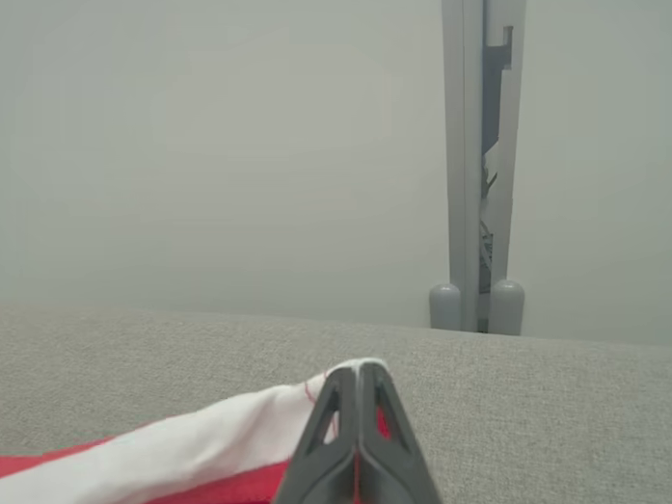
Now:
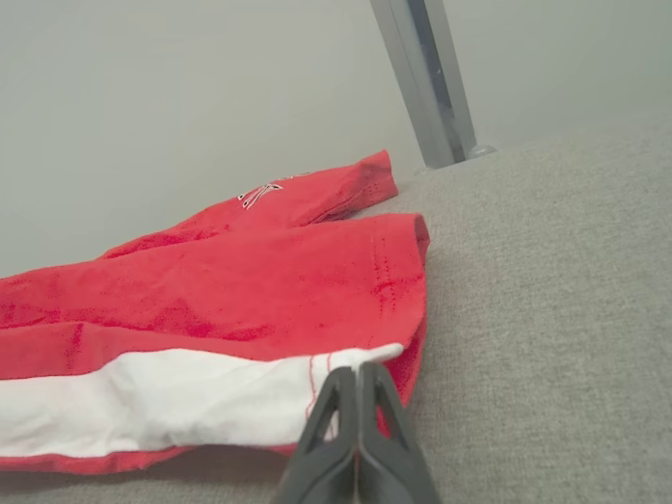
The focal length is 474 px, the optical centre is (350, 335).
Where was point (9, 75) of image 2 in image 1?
[48, 56]
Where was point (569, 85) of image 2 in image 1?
[613, 253]
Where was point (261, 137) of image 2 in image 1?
[293, 201]
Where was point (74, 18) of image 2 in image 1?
[136, 26]
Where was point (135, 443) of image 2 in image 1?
out of view
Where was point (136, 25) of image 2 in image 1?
[199, 55]
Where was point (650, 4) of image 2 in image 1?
out of view
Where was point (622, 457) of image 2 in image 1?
out of view
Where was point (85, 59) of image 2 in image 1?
[134, 68]
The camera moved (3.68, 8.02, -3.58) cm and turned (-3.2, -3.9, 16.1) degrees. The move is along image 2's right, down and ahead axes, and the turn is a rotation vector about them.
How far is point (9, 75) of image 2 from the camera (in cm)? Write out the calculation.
Same point in image 1: (48, 56)
Lens distortion: too large to triangulate
Depth ≈ 60.2 cm
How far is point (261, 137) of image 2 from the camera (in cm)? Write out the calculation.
Same point in image 1: (293, 201)
Lens distortion: small
Without the rotation = (293, 201) rotated by (3.2, 3.9, -16.1) degrees = (286, 190)
Shift in y = 190 − 137 = 53 px
Pixels from centre = 190 − 335 = -145 px
Depth = (focal length × move down − pixels from centre × move ahead) ÷ shift = (474 × 8.02 − (-145) × (-3.58)) ÷ 53 = (3801.48 − 519.1) ÷ 53 = 3282.38 ÷ 53 = 61.9 cm
